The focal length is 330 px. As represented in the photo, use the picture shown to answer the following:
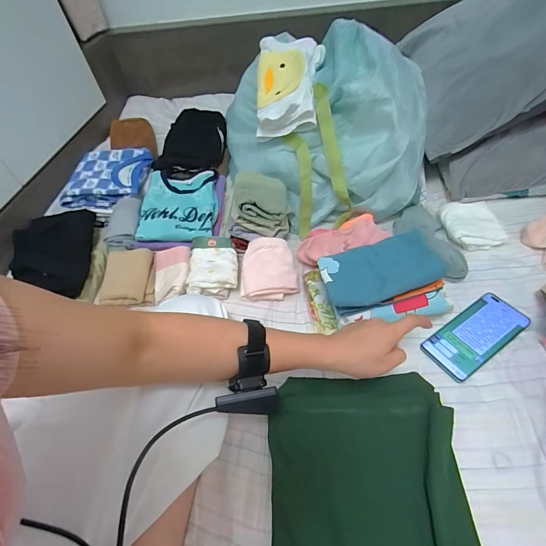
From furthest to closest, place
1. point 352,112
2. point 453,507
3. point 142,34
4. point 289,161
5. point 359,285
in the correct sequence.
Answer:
point 142,34, point 289,161, point 352,112, point 359,285, point 453,507

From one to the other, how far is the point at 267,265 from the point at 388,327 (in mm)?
246

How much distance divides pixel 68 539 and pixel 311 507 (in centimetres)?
26.2

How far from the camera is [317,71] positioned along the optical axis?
2.190 ft

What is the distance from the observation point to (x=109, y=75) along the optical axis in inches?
38.78

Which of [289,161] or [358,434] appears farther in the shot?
[289,161]

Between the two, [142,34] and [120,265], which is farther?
[142,34]

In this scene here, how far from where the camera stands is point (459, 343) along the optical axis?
0.504 metres

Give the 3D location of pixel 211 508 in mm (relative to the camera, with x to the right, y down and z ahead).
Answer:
(-78, 297, 420)

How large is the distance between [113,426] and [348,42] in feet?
2.454

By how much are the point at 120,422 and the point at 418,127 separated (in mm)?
674

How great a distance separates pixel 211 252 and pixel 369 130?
0.360m

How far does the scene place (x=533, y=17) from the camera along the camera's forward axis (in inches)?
21.48

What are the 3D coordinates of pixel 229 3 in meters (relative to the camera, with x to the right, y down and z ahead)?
(-0.135, -0.832, 1.029)

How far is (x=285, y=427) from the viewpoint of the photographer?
0.434 metres

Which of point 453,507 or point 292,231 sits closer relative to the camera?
point 453,507

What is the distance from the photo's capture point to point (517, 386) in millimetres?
456

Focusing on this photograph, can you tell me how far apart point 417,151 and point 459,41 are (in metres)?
0.244

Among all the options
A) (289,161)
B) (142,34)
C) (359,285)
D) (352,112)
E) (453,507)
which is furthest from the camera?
(142,34)

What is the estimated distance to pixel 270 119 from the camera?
621 millimetres

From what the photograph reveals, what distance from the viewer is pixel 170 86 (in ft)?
3.395

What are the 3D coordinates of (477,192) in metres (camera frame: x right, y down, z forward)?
(0.397, -0.157, 0.650)

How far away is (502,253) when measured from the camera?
59.4 centimetres
